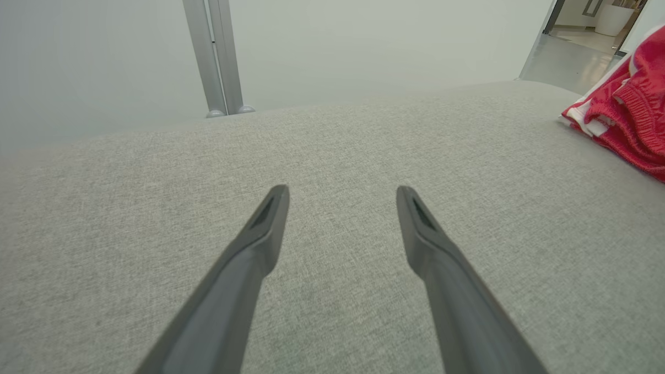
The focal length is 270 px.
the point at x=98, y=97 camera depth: 18.8 in
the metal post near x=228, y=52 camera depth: 20.6 in
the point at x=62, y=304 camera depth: 5.0 in
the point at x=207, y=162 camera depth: 8.7 in
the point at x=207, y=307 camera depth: 2.4 in
